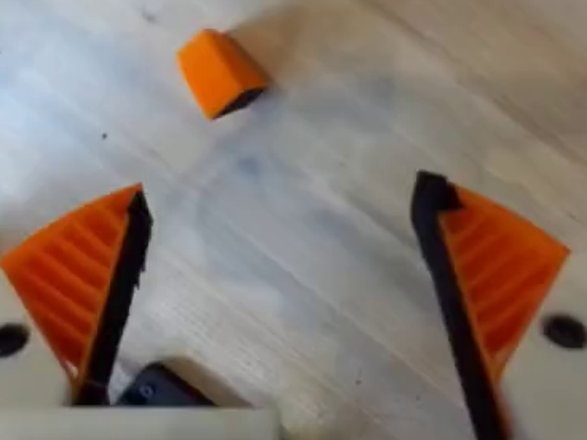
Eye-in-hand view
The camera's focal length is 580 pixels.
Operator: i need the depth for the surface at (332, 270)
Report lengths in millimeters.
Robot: 347 millimeters
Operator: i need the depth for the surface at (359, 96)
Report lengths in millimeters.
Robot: 329 millimeters
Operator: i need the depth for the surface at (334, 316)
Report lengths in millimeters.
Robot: 352 millimeters
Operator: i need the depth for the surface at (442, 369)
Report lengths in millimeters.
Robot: 353 millimeters
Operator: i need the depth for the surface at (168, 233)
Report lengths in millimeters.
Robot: 350 millimeters
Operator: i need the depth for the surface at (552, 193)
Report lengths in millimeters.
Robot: 332 millimeters
